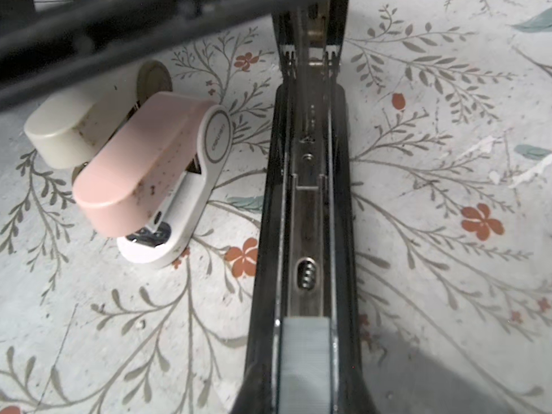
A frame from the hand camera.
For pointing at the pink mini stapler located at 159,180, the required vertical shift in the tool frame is up.
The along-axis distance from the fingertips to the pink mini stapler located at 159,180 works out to 5.5 centimetres.
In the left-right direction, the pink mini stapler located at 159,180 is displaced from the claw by 4.9 centimetres to the left.
